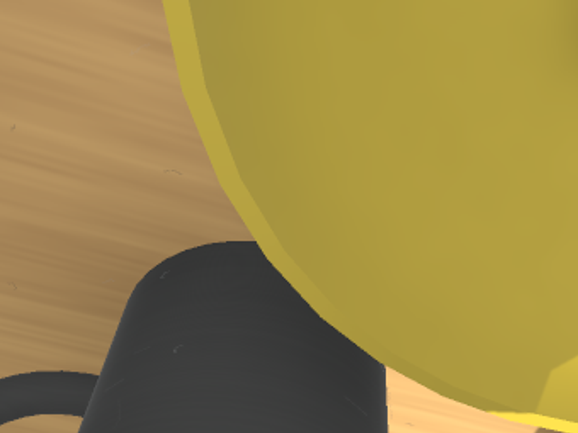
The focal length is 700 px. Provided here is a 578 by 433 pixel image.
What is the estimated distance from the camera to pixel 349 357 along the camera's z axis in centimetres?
13.8

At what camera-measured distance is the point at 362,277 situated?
4.45 inches

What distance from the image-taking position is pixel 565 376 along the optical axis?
123 millimetres

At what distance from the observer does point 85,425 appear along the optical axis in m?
0.130

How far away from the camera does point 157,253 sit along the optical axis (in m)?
0.159

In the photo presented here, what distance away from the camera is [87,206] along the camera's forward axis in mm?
153
